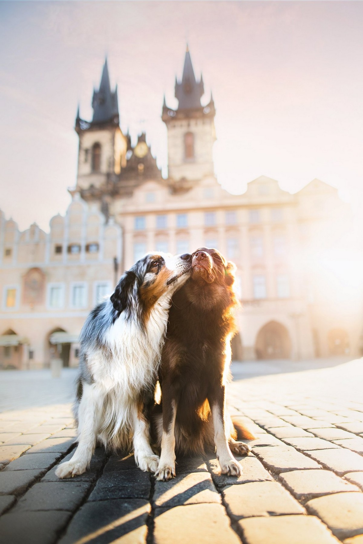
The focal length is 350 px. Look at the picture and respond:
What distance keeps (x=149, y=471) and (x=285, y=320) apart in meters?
22.5

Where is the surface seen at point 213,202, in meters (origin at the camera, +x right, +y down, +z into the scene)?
(2.29, -5.02, 25.28)

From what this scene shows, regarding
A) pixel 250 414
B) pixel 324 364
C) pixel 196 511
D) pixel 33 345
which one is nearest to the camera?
pixel 196 511

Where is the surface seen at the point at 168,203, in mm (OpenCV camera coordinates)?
(-936, -5132, 25984)

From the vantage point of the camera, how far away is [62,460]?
2484mm

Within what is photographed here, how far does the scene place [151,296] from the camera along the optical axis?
8.45ft

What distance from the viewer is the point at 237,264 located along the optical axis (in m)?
24.2

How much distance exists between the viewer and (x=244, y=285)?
945 inches

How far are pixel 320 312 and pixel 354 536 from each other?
82.4ft

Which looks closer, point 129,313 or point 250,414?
point 129,313

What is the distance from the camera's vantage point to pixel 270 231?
24922 millimetres

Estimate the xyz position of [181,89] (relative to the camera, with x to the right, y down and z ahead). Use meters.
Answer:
(0.05, -21.63, 41.28)

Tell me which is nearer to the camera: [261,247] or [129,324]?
[129,324]

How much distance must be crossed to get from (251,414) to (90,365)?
2.43 meters

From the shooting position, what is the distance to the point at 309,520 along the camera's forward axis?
4.74 feet

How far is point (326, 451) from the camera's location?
2400mm

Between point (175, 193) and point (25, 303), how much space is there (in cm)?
1896

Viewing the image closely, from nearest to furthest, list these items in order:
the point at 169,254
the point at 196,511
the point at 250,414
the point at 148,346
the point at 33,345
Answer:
the point at 196,511, the point at 148,346, the point at 169,254, the point at 250,414, the point at 33,345

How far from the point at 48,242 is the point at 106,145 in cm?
2099

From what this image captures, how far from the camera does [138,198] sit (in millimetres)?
26547

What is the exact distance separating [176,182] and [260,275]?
16385 millimetres

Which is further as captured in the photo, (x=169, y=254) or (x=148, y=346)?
(x=169, y=254)

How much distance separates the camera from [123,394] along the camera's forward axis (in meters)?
2.46
